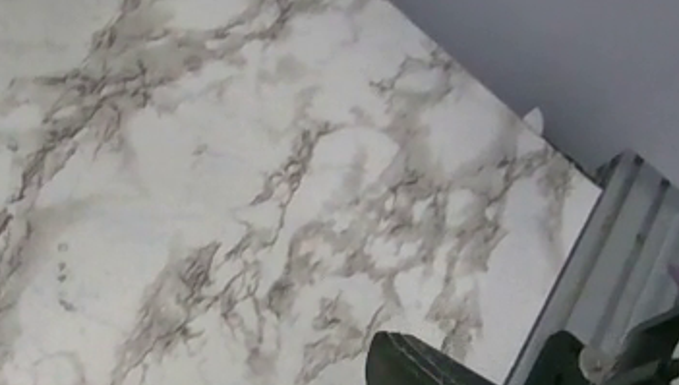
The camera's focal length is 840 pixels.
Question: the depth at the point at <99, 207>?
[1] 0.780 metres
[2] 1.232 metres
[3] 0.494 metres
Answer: [3]

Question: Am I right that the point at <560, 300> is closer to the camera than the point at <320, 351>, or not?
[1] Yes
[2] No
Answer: [2]

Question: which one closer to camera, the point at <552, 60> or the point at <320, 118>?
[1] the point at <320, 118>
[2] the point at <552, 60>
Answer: [1]

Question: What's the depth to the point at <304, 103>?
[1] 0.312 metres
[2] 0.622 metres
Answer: [2]

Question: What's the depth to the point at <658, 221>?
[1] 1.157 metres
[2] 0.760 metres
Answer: [2]

